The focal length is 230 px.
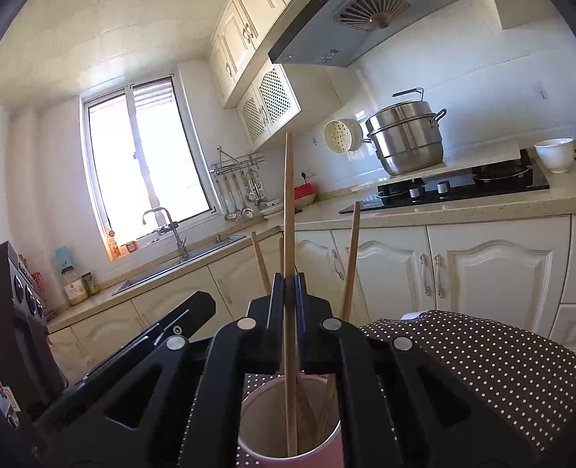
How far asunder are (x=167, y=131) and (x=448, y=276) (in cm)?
194.9

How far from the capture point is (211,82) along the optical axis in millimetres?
1538

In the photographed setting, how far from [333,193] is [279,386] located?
1559 millimetres

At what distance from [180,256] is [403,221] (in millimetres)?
1374

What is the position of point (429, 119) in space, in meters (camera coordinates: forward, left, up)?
(0.596, -0.490, 0.388)

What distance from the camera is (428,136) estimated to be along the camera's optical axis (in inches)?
24.29

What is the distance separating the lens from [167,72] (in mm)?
1403

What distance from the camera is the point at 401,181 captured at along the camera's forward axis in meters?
0.745

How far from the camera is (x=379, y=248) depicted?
0.689 meters

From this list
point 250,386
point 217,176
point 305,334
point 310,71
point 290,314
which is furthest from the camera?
point 217,176

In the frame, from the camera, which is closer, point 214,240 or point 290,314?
point 290,314

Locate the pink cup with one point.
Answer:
(266, 422)

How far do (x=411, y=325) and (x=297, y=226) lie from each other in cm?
81.6

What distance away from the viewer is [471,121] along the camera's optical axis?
2.096ft

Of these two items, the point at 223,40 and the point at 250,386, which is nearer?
the point at 250,386

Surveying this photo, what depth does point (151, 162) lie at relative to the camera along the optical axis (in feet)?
4.740

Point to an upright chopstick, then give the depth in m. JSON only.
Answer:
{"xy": [288, 201], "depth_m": 0.140}

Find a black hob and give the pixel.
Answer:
[473,183]

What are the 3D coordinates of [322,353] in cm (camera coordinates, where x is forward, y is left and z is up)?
(6.8, -1.2, -4.0)

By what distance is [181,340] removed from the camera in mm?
66
